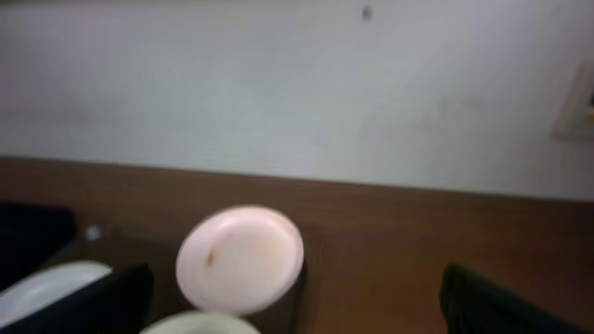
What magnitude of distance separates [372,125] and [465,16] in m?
0.232

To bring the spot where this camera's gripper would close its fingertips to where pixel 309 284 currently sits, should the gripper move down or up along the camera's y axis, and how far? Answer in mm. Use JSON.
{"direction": "down", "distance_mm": 136}

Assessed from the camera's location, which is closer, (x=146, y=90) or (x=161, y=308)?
(x=161, y=308)

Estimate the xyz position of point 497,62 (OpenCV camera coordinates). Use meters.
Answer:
(0.340, -0.173, 0.501)

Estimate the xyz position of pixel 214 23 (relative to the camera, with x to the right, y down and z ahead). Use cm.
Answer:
(-14.7, -26.3, 55.4)

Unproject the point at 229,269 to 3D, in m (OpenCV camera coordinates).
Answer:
(-0.097, 0.155, 0.450)

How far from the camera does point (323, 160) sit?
0.654 m

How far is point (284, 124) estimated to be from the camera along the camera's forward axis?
62.8 centimetres

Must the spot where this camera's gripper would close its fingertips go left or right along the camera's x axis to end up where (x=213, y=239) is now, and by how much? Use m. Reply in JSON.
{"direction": "left", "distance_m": 0.131}

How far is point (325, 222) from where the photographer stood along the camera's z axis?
551mm

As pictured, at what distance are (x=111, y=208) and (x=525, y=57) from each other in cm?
80.2

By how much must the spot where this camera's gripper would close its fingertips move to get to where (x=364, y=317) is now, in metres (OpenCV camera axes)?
(0.090, 0.161, 0.291)

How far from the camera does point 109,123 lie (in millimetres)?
707

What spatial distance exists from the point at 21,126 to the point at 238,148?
580 mm

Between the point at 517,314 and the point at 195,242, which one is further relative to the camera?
the point at 195,242

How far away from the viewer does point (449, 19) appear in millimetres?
484

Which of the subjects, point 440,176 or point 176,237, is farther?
point 440,176

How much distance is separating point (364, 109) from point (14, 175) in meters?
0.840

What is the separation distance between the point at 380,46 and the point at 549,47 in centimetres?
26.4

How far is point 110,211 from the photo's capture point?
595 millimetres

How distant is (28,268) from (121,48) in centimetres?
43.1

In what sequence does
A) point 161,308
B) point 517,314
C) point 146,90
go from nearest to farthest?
point 517,314 → point 161,308 → point 146,90

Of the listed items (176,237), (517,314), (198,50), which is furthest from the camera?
(198,50)

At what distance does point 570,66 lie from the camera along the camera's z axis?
19.04 inches

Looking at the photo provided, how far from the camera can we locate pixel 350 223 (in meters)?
0.546

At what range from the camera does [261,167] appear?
690 millimetres

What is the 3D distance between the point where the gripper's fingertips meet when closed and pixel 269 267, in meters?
0.376
